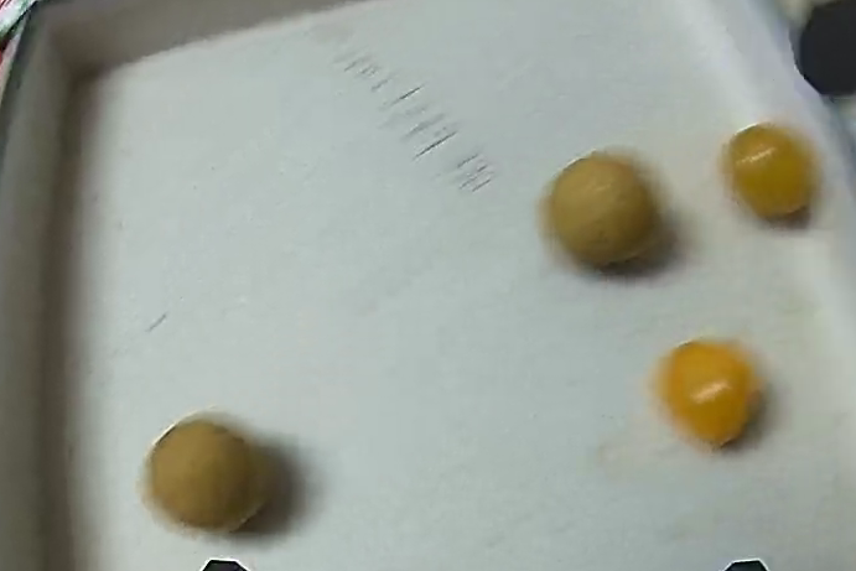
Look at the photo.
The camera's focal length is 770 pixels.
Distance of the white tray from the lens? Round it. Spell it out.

nineteen centimetres

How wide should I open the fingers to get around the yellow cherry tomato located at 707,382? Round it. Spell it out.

two centimetres

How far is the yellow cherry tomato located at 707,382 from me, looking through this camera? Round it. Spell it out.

fifteen centimetres

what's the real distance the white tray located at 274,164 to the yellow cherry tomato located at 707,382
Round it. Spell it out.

twelve centimetres

